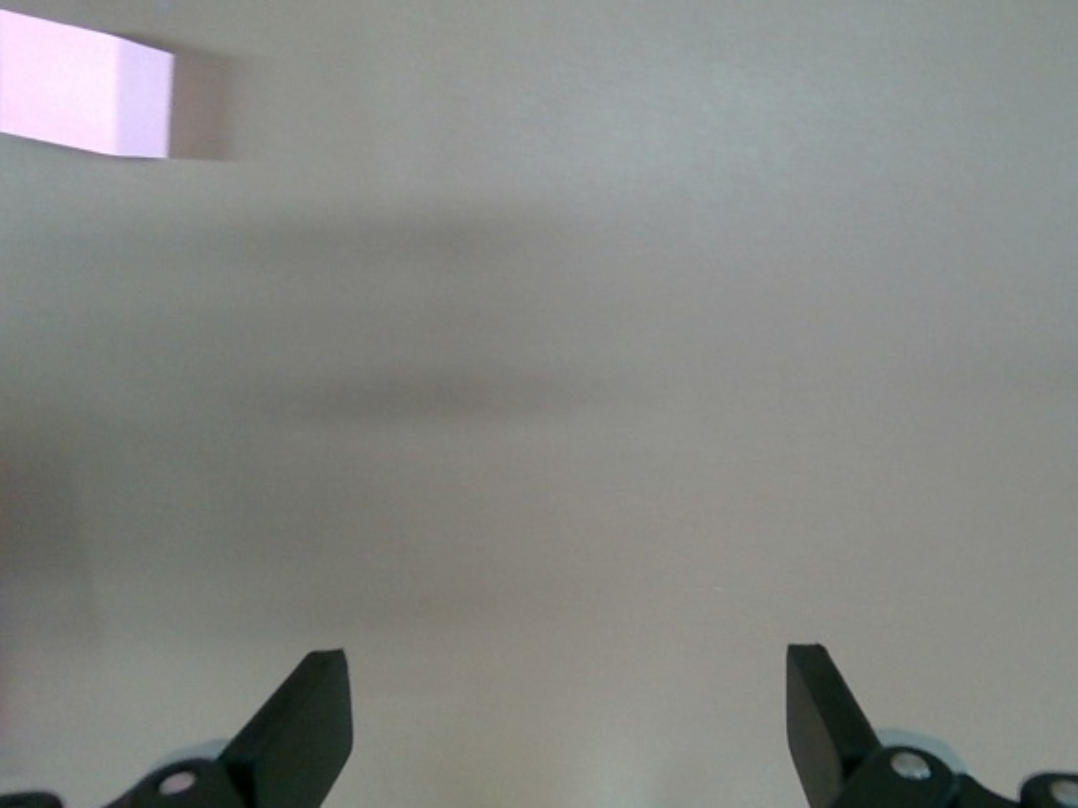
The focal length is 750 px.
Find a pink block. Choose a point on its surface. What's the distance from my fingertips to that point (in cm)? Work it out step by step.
Where the fingertips would meet: at (569, 659), depth ≈ 16.4 cm
Pink block: at (83, 89), depth ≈ 39.4 cm
Forward = object depth - fingertip depth = 39.4 - 16.4 = 23.0 cm
Right of the fingertips ≈ -27.6 cm
Down from the fingertips ≈ -22.1 cm
Straight-line distance = √(forward² + right² + down²) = √(23.0² + (-27.6)² + (-22.1)²) = 42.2 cm
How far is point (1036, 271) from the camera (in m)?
0.531
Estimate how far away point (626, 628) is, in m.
0.583
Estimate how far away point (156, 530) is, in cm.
52.8
